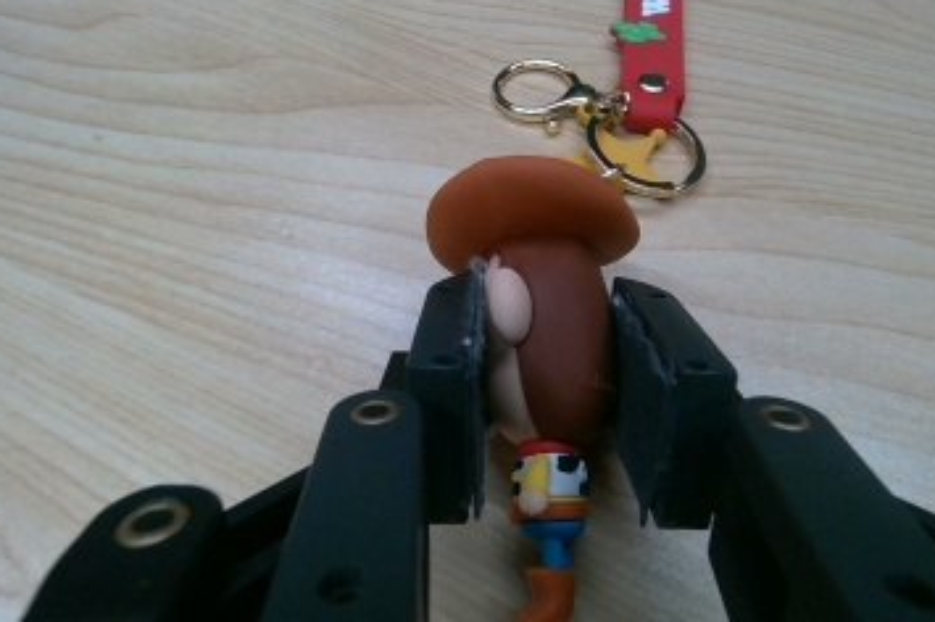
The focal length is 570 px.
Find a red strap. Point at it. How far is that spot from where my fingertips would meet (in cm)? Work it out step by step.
Where the fingertips would meet: pixel (544, 338), depth ≈ 11.2 cm
Red strap: pixel (654, 59), depth ≈ 15.4 cm
Forward = object depth − fingertip depth = 15.4 − 11.2 = 4.2 cm
Right of the fingertips ≈ 3.3 cm
Down from the fingertips ≈ -7.3 cm
Distance = √(forward² + right² + down²) = √(4.2² + 3.3² + (-7.3)²) = 9.0 cm
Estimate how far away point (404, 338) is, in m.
0.120
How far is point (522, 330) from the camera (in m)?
0.084
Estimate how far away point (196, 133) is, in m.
0.151
